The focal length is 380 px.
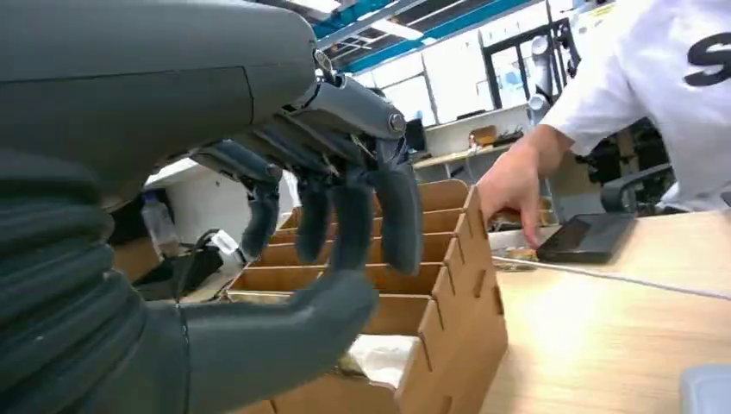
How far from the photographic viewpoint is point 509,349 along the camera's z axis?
0.32m

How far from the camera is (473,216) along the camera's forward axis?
270 millimetres

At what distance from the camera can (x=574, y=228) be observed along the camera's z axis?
0.49m

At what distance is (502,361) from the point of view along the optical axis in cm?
30.4
